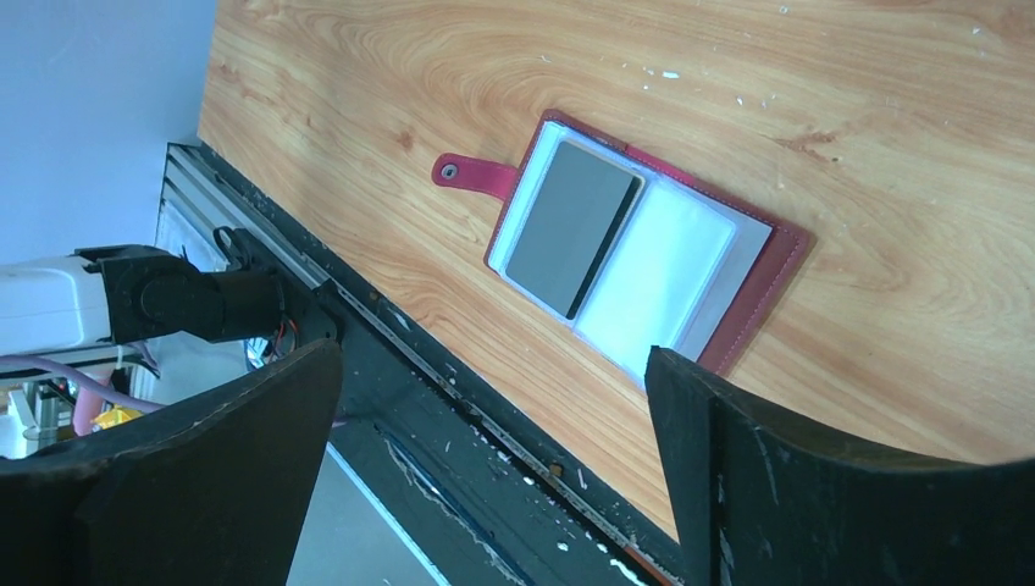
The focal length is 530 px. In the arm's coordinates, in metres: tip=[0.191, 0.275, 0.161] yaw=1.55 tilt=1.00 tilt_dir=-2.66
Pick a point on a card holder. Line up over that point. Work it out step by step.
Card holder: pixel (752, 247)
Spot straight below the gripper: (668, 315)
Error right in the image ~ 0.036 m
Error up in the image ~ 0.032 m
Image right, in the arm's axes = (cos(yaw), sin(yaw)) = (cos(1.55), sin(1.55)) = (0.021, 1.000)
Image up, in the arm's axes = (-sin(yaw), cos(yaw)) = (-1.000, 0.021)
Move = error right * image right + error up * image up = 0.036 * (0.021, 1.000) + 0.032 * (-1.000, 0.021) = (-0.031, 0.037) m
New position = tip + move = (0.191, 0.275) + (-0.031, 0.037) = (0.160, 0.312) m
Distance to move = sqrt((-0.031)**2 + 0.037**2) = 0.048 m
Already lined up (within 0.02 m)? 0.048 >= 0.02, so no
